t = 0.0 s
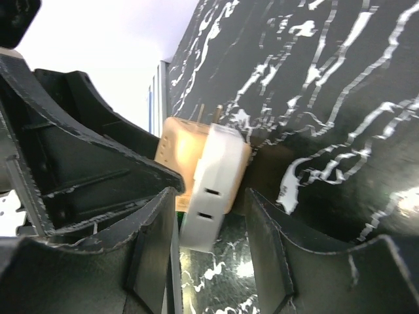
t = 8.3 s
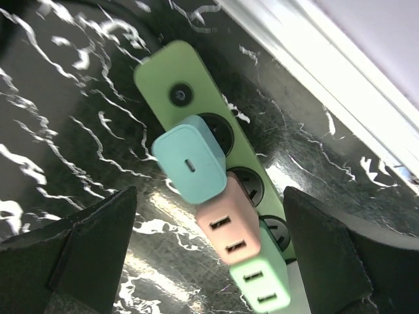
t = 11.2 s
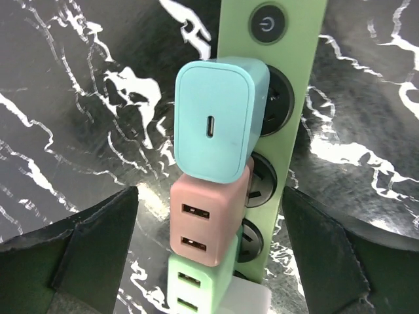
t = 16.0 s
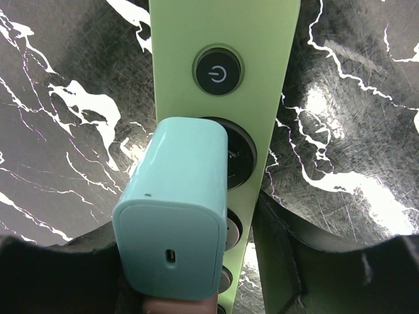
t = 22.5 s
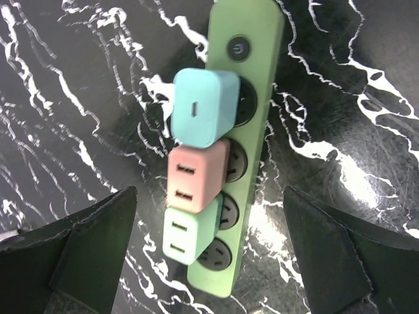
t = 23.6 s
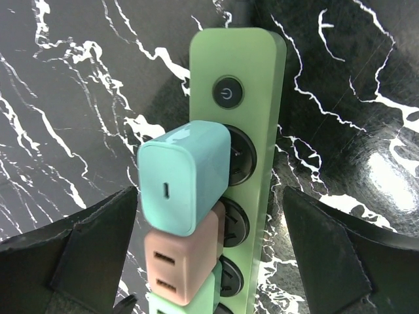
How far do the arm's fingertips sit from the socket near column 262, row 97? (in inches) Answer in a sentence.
It measures 2.4 inches.

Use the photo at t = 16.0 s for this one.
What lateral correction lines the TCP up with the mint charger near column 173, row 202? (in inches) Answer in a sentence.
I'd say 0.3 inches to the left.

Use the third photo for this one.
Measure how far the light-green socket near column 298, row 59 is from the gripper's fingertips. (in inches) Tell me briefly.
Around 3.3 inches to the light-green socket near column 298, row 59.

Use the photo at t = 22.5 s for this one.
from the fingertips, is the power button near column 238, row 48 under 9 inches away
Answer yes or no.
yes

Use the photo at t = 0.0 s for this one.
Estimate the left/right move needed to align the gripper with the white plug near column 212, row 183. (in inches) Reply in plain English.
For the white plug near column 212, row 183: 0.1 inches to the right.

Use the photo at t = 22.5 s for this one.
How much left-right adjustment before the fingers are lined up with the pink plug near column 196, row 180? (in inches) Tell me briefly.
0.3 inches to the left.

